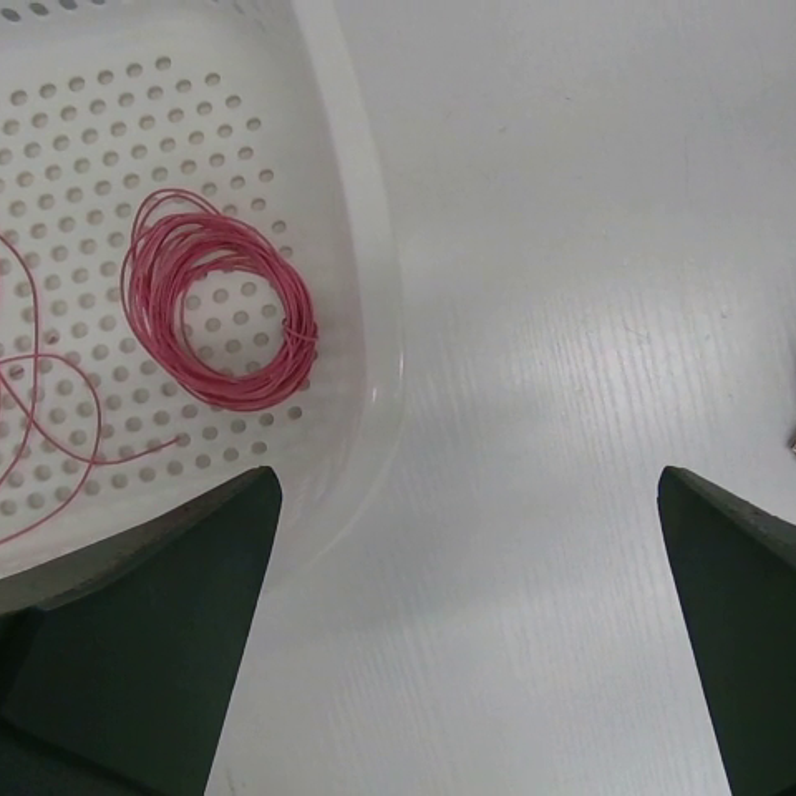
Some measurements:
To be horizontally centred in the photo, the white perforated basket at [80, 106] would need to move right.
Centring the tight pink coil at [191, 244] horizontally in the photo means moving it to the right.
The answer for where the tight pink coil is vertically in the image relative to the white perforated basket at [80, 106] is down.
